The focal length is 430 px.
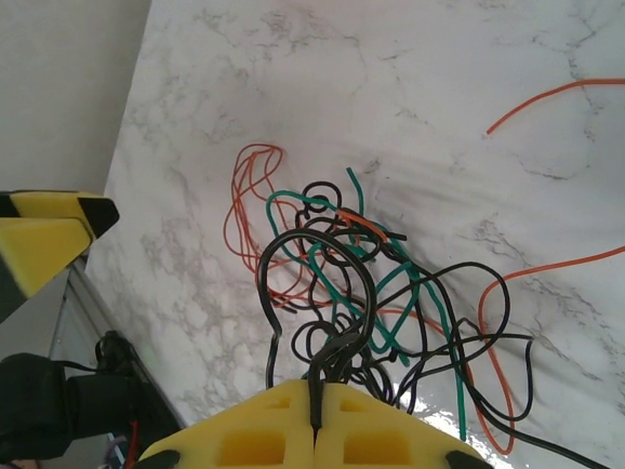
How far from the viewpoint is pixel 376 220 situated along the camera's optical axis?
26.5 cm

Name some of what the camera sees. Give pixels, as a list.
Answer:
- black cable (334, 352)

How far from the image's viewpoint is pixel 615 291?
17.4 centimetres

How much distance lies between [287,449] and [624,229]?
0.577 feet

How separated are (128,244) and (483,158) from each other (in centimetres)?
45.0

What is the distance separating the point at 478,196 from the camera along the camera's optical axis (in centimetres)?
22.1

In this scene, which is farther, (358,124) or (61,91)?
(61,91)

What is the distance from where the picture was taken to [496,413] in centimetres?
20.0

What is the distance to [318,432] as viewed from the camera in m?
0.069

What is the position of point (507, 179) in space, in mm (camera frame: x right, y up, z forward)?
(97, 27, 211)

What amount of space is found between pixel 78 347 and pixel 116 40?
44.8 centimetres

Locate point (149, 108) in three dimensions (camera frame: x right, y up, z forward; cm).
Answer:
(-20.4, 15.8, 53.6)

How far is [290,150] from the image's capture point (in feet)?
1.089

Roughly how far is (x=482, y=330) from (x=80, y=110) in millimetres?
620

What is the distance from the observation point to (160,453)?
2.49 inches

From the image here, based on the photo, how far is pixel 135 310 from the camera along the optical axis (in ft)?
1.627

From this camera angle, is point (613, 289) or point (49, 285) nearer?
point (613, 289)

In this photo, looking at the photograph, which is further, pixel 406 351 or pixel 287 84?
pixel 287 84
